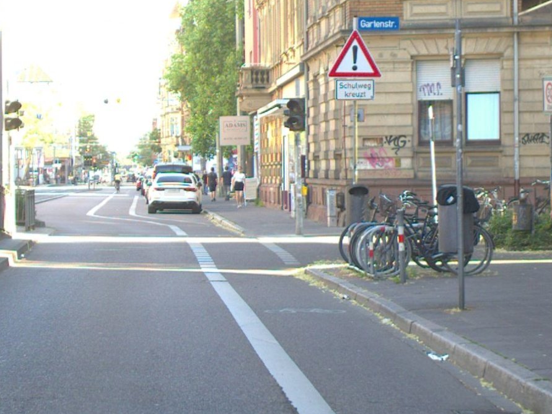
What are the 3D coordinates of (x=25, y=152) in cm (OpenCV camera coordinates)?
(-560, -121, 4739)

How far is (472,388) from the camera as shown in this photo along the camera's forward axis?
1594 cm

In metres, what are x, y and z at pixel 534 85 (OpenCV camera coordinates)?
(6.12, -2.87, 50.61)

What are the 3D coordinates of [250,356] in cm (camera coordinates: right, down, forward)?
(-22, 127, 1814)

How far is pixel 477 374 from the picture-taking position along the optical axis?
17.0 metres

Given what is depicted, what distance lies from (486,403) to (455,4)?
121 ft

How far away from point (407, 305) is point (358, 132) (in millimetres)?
32431

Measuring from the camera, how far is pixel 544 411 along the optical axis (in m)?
14.4

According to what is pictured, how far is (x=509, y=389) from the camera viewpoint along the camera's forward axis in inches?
619

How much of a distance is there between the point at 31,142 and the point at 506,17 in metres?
11.8

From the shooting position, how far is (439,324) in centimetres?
2022

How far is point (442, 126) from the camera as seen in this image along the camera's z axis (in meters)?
51.8

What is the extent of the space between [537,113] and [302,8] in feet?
76.8

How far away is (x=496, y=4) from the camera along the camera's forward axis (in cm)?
5076

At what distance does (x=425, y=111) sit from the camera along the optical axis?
51.3 m

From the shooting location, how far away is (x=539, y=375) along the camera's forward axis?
50.4ft
